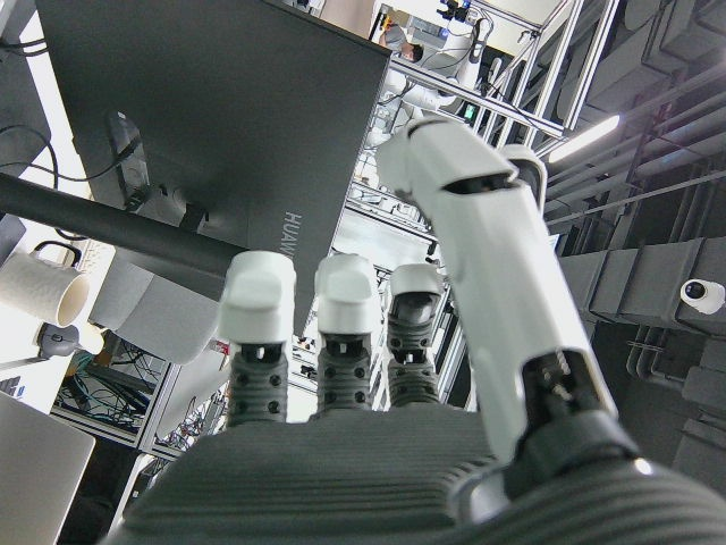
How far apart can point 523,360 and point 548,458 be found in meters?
0.016

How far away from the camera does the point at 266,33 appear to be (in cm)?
41.4

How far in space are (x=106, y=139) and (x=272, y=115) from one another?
0.223 m

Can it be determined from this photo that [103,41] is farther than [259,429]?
Yes

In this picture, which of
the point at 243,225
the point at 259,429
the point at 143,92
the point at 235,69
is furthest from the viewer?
the point at 243,225

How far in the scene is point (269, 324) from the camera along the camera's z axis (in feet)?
0.568

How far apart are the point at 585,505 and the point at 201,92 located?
486 millimetres

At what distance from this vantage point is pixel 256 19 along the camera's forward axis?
16.06 inches

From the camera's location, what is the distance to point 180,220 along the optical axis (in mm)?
643

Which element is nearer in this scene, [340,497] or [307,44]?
[340,497]

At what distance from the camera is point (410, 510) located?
0.284ft

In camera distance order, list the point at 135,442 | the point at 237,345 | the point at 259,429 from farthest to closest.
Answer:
1. the point at 135,442
2. the point at 237,345
3. the point at 259,429

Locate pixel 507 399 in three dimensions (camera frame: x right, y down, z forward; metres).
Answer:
(0.024, 0.021, 0.089)

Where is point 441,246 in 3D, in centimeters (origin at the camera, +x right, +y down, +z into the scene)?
(1.6, -0.6, 11.0)

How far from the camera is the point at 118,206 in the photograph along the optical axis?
674 mm

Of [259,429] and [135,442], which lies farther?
[135,442]

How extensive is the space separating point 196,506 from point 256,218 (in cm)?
52.1

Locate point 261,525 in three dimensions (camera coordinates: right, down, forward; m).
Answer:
(-0.021, 0.050, 0.106)

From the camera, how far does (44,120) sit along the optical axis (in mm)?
673

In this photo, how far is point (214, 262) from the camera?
1.851 ft

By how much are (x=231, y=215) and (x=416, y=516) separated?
0.554 m

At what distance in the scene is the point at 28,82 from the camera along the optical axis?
0.616 metres

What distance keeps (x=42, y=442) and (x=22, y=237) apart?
0.274 metres
